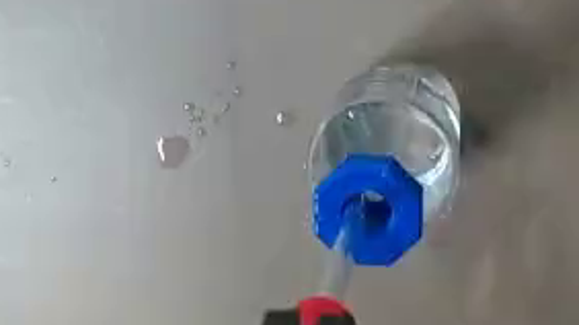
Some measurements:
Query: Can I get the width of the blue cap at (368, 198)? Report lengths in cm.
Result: 3.4
